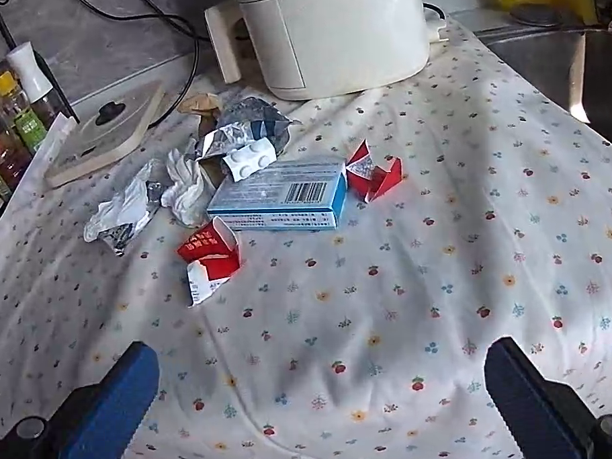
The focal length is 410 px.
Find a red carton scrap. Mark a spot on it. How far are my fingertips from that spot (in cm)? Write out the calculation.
Where the fingertips would meet: pixel (322, 338), depth ≈ 12.9 cm
Red carton scrap: pixel (213, 253), depth ≈ 30.4 cm
Ahead = object depth − fingertip depth = 30.4 − 12.9 = 17.5 cm
Right of the fingertips ≈ -8.1 cm
Down from the fingertips ≈ -1.5 cm
Distance = √(ahead² + right² + down²) = √(17.5² + (-8.1)² + (-1.5)²) = 19.3 cm
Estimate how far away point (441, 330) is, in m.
0.220
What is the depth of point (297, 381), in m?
0.225
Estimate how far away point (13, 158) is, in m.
0.509
